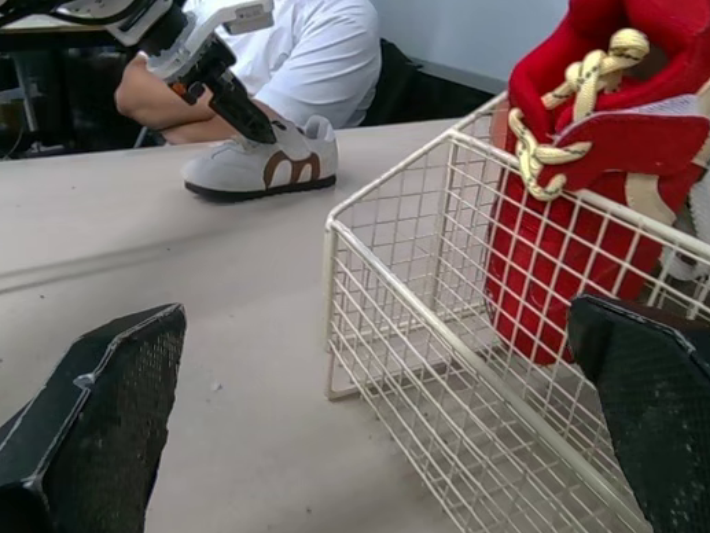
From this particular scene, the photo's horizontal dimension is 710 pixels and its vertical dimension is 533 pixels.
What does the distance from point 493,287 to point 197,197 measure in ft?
1.133

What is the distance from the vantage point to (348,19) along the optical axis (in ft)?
2.889

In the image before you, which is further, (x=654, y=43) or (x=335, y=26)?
(x=335, y=26)

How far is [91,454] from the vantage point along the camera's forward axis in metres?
0.063

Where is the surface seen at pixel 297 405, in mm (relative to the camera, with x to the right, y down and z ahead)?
(-31, 74, 286)

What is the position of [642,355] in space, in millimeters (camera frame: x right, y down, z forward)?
(42, 13, 81)

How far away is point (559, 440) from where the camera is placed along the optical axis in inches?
5.69

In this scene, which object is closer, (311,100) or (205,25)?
(205,25)

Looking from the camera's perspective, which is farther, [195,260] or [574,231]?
[195,260]

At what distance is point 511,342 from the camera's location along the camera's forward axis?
24.4 cm

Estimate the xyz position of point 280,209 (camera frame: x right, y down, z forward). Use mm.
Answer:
(-70, -52, 493)

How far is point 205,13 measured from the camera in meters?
0.418

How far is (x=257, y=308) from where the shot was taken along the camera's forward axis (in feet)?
1.172

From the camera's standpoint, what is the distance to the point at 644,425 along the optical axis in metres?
0.081

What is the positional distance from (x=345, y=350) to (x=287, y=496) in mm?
93

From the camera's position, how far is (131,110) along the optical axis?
2.681 ft

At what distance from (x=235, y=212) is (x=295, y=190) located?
74 mm

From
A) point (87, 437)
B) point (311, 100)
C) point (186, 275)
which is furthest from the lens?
point (311, 100)

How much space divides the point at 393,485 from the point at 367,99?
789 mm

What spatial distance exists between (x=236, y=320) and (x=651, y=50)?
0.872 ft

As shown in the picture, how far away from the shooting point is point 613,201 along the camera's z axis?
18.7cm

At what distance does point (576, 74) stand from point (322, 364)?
0.669 ft

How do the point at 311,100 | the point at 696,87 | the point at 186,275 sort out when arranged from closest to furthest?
the point at 696,87 → the point at 186,275 → the point at 311,100
